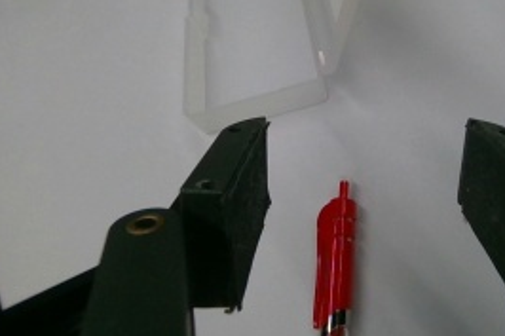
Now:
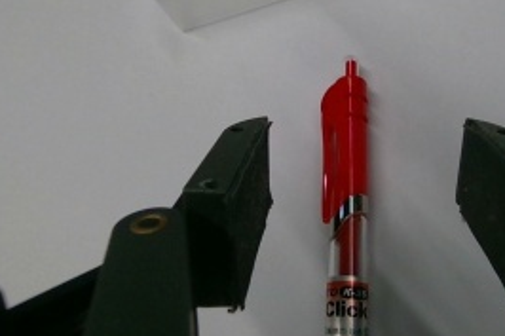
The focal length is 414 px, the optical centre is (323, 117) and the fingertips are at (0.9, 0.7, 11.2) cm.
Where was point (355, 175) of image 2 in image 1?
[342, 292]
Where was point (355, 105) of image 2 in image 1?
[346, 225]
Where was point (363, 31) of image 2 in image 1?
[358, 148]
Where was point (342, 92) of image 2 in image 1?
[335, 213]
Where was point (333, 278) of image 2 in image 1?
out of view
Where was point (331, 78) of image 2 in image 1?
[326, 197]
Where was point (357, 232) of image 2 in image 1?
out of view
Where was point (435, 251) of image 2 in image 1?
out of view
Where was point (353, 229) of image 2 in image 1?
out of view
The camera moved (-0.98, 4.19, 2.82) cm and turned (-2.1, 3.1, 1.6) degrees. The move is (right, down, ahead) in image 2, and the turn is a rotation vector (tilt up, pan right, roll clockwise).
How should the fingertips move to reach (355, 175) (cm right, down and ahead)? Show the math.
Match in image 1: (342, 292)
Lens distortion: small
Corrected for the turn = (342, 292) rotated by (2.1, -3.1, -1.6) degrees = (324, 274)
Parallax in y = 274 - 175 = 99 px
Pixels from centre = 274 - 117 = 157 px
Depth = (focal length * move down - pixels from centre * move ahead) / parallax = (414 * 4.19 - 157 * 2.82) / 99 = (1734.66 - 442.74) / 99 = 1291.92 / 99 = 13.0 cm
Right of the camera = (x - centre x) * depth / focal length = (355 - 323) * 13.0 / 414 = 1.0 cm
Down from the camera = (y - centre y) * depth / focal length = (175 - 117) * 13.0 / 414 = 1.8 cm
Offset = (right, down, depth) - fingertips = (1.0, 1.8, 13.0) - (0.9, 0.7, 11.2) = (0.1, 1.1, 1.8) cm
Is that point where the fingertips would close? maybe
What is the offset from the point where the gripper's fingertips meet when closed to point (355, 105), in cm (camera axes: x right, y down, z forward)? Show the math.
Match in image 1: (346, 225)
Lens distortion: small
Corrected for the turn = (346, 225) rotated by (2.1, -3.1, -1.6) degrees = (326, 208)
Parallax in y = 208 - 105 = 103 px
Pixels from centre = 208 - 117 = 91 px
Depth = (focal length * move down - pixels from centre * move ahead) / parallax = (414 * 4.19 - 91 * 2.82) / 103 = (1734.66 - 256.62) / 103 = 1478.04 / 103 = 14.3 cm
Right of the camera = (x - centre x) * depth / focal length = (355 - 323) * 14.3 / 414 = 1.1 cm
Down from the camera = (y - centre y) * depth / focal length = (105 - 117) * 14.3 / 414 = -0.4 cm
Offset = (right, down, depth) - fingertips = (1.1, -0.4, 14.3) - (0.9, 0.7, 11.2) = (0.2, -1.1, 3.1) cm
Is that point where the fingertips would close? no
